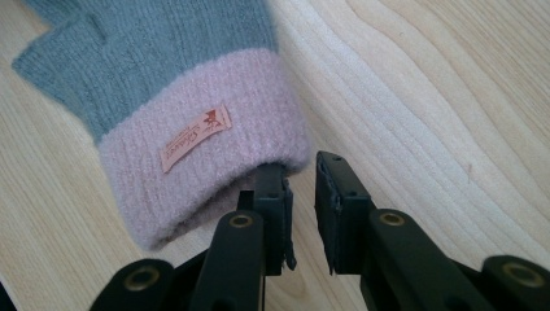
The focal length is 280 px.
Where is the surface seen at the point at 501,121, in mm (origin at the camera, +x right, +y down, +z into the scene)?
(115, -18, 141)

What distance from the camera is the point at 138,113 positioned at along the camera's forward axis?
130mm

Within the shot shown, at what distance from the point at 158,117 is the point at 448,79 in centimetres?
14.6

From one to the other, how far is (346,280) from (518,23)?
0.522ft

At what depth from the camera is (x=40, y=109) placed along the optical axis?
0.147m

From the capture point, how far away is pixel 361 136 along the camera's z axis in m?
0.142

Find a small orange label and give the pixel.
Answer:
(193, 138)

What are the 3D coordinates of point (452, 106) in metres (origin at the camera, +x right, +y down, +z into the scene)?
(0.091, -0.025, 0.143)

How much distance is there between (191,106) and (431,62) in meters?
0.123

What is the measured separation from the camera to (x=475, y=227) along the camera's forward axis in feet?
0.447

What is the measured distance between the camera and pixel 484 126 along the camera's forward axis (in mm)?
141

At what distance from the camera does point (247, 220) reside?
7.1 cm

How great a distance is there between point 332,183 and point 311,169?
2.27 inches

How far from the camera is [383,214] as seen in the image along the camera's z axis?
7.2cm

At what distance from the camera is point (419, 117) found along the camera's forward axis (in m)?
0.143
